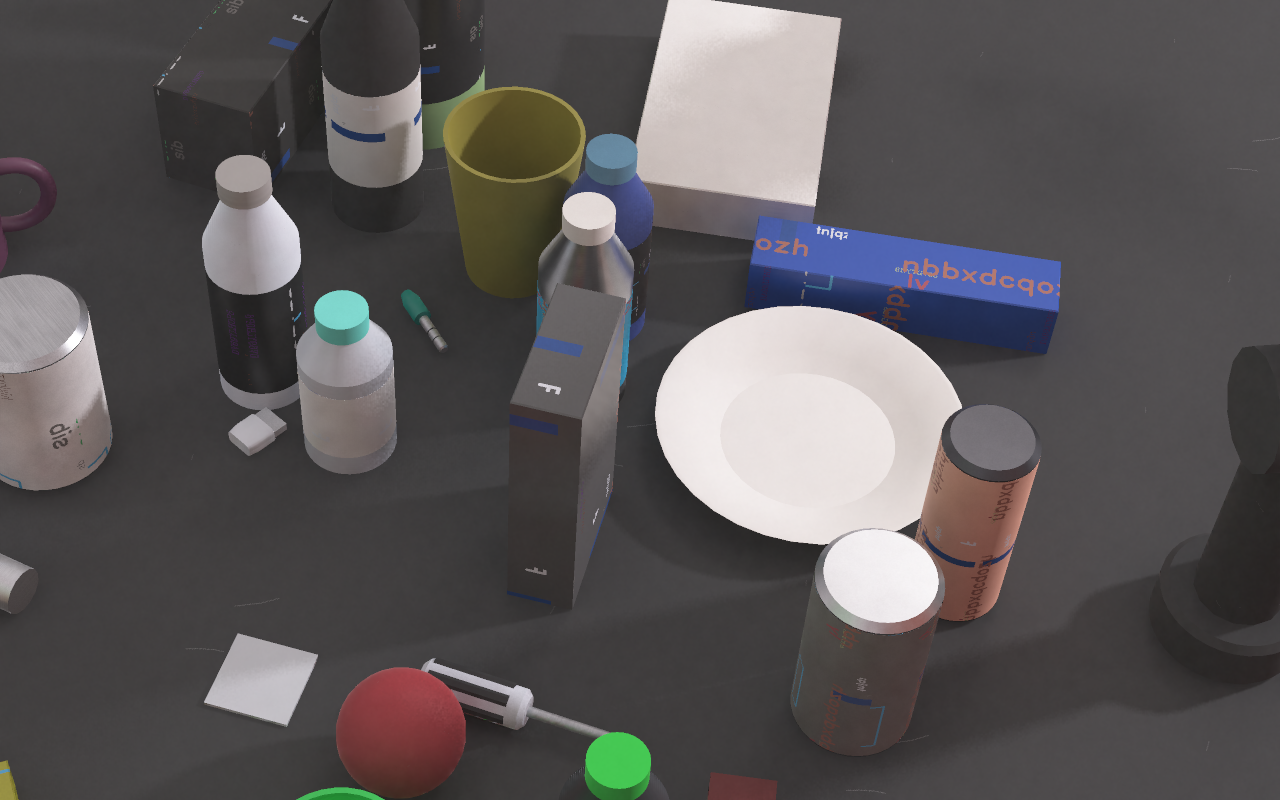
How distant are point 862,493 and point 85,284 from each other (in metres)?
0.501

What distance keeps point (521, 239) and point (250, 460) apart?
211mm

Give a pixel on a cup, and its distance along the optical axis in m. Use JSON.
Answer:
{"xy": [510, 207], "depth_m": 1.290}

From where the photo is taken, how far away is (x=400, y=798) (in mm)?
1107

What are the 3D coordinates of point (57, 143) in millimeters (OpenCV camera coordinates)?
(-387, -170, 1435)

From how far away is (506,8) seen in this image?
5.093 ft

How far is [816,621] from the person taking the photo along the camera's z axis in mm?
1092

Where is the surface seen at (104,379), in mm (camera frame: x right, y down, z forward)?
(-323, -12, 1302)

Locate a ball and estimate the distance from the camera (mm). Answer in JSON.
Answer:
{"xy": [400, 732], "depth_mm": 1079}

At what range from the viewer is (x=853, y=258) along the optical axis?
1.348 metres

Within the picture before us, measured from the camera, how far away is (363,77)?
129.8 cm

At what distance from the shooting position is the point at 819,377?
52.32 inches

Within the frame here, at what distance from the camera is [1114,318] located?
138.2cm

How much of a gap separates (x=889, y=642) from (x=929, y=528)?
119 mm

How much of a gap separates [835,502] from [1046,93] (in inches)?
16.35

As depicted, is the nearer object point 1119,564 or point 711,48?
point 1119,564

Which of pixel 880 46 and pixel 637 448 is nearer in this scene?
pixel 637 448

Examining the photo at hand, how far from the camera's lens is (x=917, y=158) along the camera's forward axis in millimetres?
1471

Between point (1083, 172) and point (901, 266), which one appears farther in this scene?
point (1083, 172)
